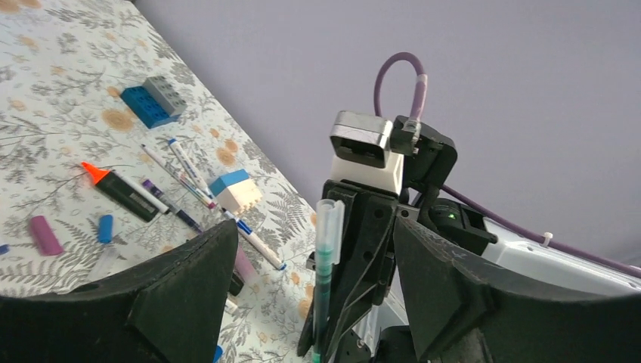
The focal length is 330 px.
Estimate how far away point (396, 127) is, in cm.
24.0
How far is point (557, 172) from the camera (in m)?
0.596
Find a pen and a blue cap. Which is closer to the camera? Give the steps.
Pen: at (174, 145), depth: about 50.3 cm
Blue cap: at (105, 223), depth: about 35.7 cm
Depths: 35.7 < 50.3
Closer to the camera: blue cap
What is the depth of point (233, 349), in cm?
39.8
